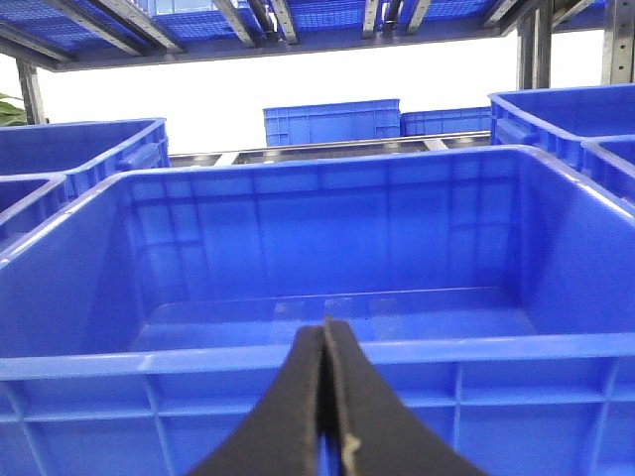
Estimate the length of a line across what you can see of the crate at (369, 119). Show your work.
Actual size ≈ 41.8 cm
Edges: (266, 127), (398, 117)
Size in the image = √((398 − 266)² + (127 − 117)²) = 132 px
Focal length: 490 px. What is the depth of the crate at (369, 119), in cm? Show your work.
Depth = focal length × actual size / size in the image = 490 × 41.8 / 132 = 155.2 cm
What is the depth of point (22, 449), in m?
0.237
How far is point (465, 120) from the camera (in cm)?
186.0
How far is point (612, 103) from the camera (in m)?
0.796
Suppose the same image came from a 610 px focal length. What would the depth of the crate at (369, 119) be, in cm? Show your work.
Depth = focal length × actual size / size in the image = 610 × 41.8 / 132 = 193.2 cm
